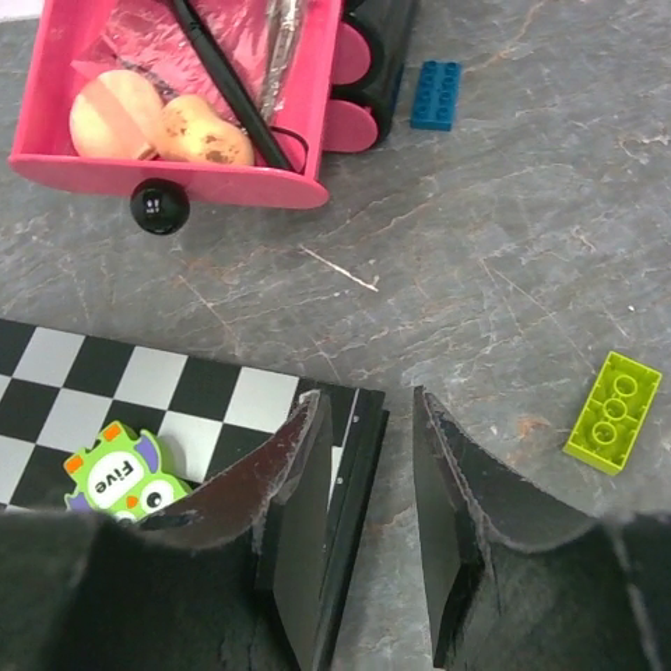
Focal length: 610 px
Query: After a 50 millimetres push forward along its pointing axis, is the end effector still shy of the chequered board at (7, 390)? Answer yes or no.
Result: yes
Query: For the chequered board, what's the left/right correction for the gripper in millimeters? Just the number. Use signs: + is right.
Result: -224
